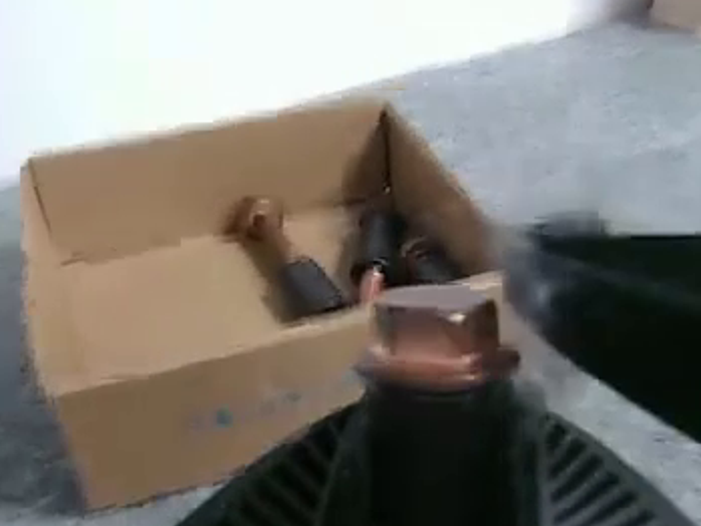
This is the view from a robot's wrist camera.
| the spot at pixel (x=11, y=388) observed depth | 0.346 m |
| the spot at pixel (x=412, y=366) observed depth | 0.116 m |
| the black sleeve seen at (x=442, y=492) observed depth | 0.120 m |
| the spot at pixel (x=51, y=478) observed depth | 0.306 m |
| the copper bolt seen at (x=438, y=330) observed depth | 0.116 m |
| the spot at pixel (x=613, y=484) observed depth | 0.106 m |
